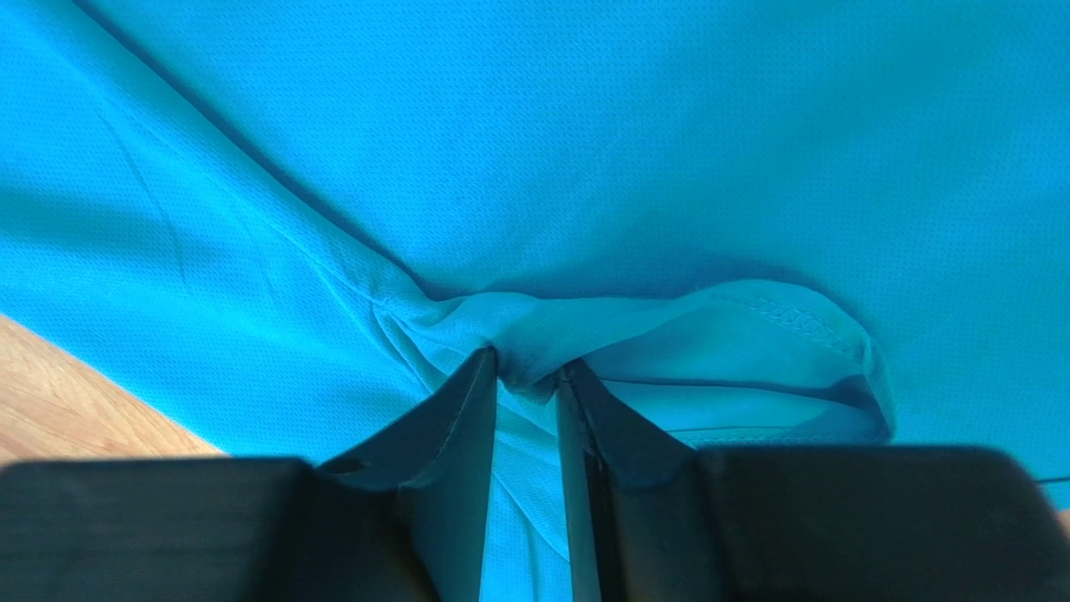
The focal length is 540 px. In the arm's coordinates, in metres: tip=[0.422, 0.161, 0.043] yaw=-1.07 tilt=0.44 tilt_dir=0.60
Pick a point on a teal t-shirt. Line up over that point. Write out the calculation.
Teal t-shirt: at (527, 333)
Spot straight below the gripper: (527, 349)
Offset right in the picture ≈ 0.000 m
Offset up in the picture ≈ 0.004 m
Picture right, in the arm's axes = (cos(yaw), sin(yaw)) = (cos(-1.07), sin(-1.07)) = (0.480, -0.877)
Picture up, in the arm's axes = (-sin(yaw), cos(yaw)) = (0.877, 0.480)
Move = offset right · picture right + offset up · picture up = 0.000 · (0.480, -0.877) + 0.004 · (0.877, 0.480) = (0.004, 0.002) m
Target = tip + move = (0.422, 0.161) + (0.004, 0.002) = (0.426, 0.163) m
Distance to move = √(0.004² + 0.002²) = 0.004 m
Lined up before the move (within 0.02 m)? 0.004 < 0.02, so yes
